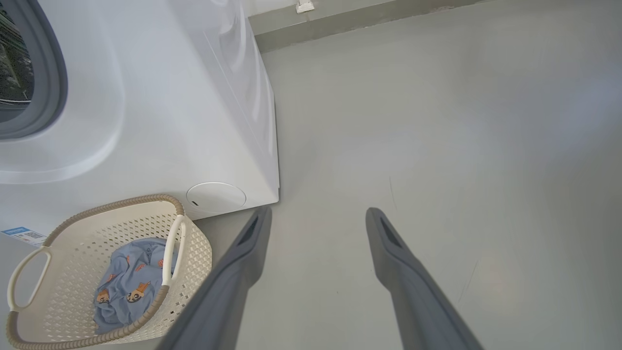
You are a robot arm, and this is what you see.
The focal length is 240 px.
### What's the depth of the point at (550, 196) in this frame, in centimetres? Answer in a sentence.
The point at (550, 196) is at a depth of 40.9 cm.

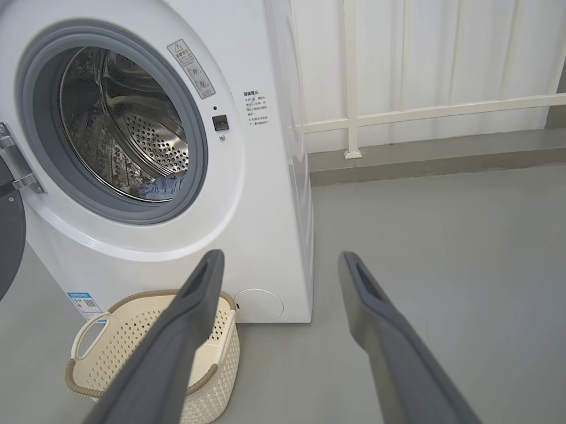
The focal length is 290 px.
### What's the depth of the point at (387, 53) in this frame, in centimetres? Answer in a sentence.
The point at (387, 53) is at a depth of 107.9 cm.

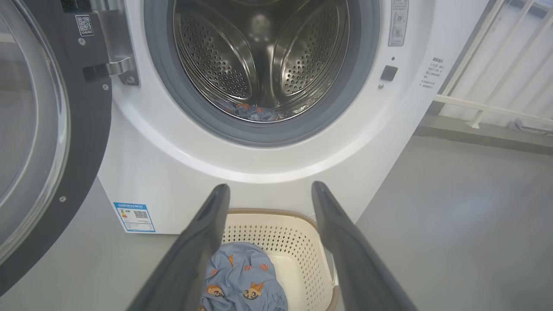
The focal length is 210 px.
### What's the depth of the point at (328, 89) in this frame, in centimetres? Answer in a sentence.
The point at (328, 89) is at a depth of 40.1 cm.

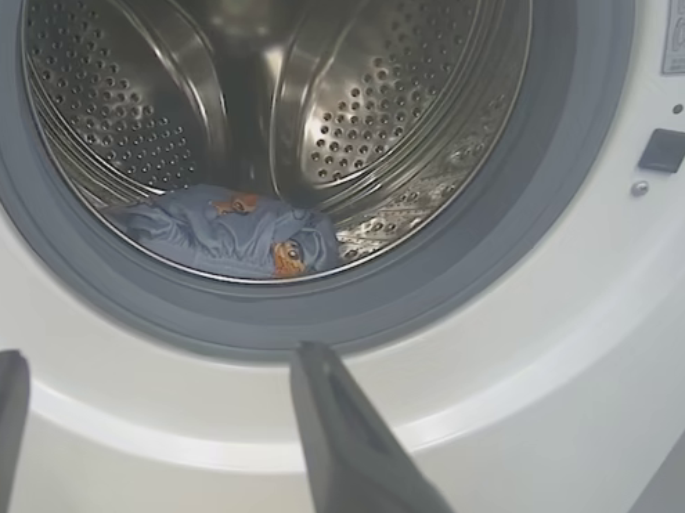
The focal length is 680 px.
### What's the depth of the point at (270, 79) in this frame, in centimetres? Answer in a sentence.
The point at (270, 79) is at a depth of 67.8 cm.

